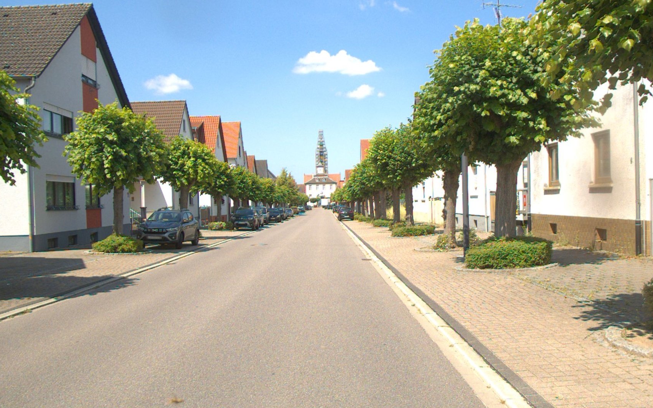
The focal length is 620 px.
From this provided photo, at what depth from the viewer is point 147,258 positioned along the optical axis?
20.3 metres

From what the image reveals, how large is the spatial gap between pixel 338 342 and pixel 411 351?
960 millimetres

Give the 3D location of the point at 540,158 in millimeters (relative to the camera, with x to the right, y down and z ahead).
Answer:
(7284, -1478, 20928)

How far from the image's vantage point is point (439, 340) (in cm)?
716

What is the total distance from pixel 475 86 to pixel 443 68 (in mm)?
876

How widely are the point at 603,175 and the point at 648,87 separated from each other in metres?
9.95

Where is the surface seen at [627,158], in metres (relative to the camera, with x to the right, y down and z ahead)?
(7.27, -1.05, 14.82)

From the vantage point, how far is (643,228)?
1408cm

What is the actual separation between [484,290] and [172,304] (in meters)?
5.23

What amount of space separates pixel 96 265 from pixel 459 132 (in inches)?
419

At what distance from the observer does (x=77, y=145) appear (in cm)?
2241

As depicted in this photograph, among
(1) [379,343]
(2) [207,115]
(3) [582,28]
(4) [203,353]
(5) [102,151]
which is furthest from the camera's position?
(2) [207,115]

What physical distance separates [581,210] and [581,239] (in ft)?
2.67

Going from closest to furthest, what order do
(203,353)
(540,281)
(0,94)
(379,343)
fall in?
(203,353), (379,343), (540,281), (0,94)

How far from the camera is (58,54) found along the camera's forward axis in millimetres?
25473

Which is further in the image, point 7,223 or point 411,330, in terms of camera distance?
point 7,223

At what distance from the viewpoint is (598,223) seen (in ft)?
54.2

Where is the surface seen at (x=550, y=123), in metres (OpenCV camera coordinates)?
(4.55, -1.55, 12.45)

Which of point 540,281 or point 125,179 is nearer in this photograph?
point 540,281

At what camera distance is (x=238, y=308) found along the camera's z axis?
9.51m

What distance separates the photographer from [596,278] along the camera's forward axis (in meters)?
11.0

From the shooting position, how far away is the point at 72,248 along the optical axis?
23.5m

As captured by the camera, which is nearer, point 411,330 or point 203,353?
point 203,353
